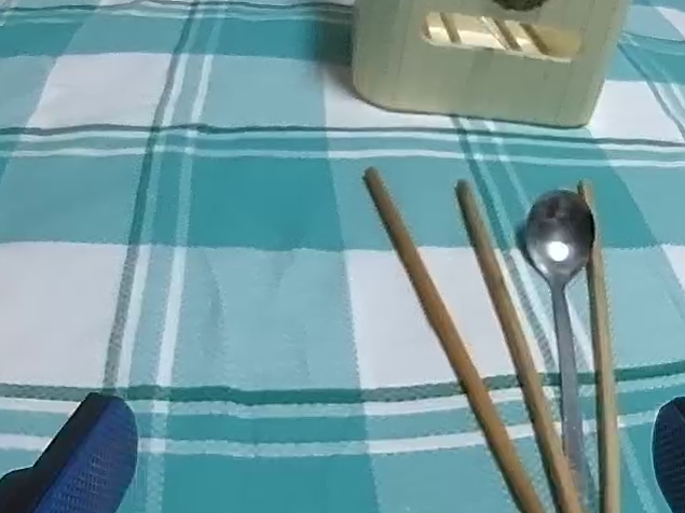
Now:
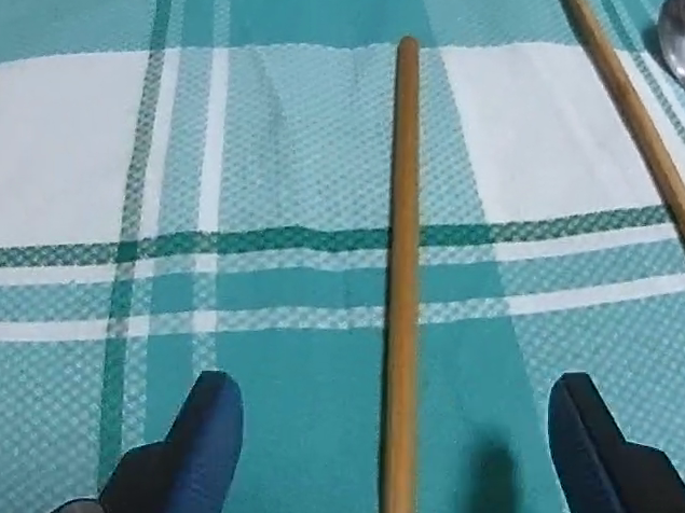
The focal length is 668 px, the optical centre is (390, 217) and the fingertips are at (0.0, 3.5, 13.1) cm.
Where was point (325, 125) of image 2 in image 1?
[251, 314]
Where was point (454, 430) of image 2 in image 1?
out of view
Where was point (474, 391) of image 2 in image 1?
[336, 504]
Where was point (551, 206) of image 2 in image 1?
[412, 376]
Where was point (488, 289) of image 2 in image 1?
[355, 434]
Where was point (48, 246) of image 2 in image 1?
[51, 386]
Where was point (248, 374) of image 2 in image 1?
[182, 483]
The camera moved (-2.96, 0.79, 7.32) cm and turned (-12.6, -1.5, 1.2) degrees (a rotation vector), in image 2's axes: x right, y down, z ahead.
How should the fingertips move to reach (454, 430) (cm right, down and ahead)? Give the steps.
Match in image 1: out of view, so can't triangulate
Depth ~ 14.2 cm
Right of the camera ~ 1.4 cm
Down from the camera ~ 4.7 cm
Offset = (right, down, depth) - fingertips = (1.4, 4.7, 14.2) - (0.0, 3.5, 13.1) = (1.4, 1.2, 1.1) cm
If I closed now, would that point be between the fingertips? maybe
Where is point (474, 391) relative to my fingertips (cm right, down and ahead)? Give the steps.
Match in image 1: (336, 504)
Lens distortion: large, but it mostly cancels out here
Without the rotation = (336, 504) rotated by (12.6, 1.5, -1.2) degrees = (361, 343)
Shift in x = 361 - 474 = -113 px
Pixels from centre = 361 - 390 = -29 px
Depth = (focal length * move right - pixels from centre * move ahead) / shift = (668 * (-2.96) - (-29) * 7.32) / (-113) = (-1977.28 - (-212.28)) / (-113) = -1765 / (-113) = 15.6 cm
Right of the camera = (x - centre x) * depth / focal length = (474 - 390) * 15.6 / 668 = 2.0 cm
Down from the camera = (y - centre y) * depth / focal length = (391 - 217) * 15.6 / 668 = 4.1 cm
Offset = (right, down, depth) - fingertips = (2.0, 4.1, 15.6) - (0.0, 3.5, 13.1) = (2.0, 0.6, 2.5) cm
If I closed now, would that point be between the fingertips? no
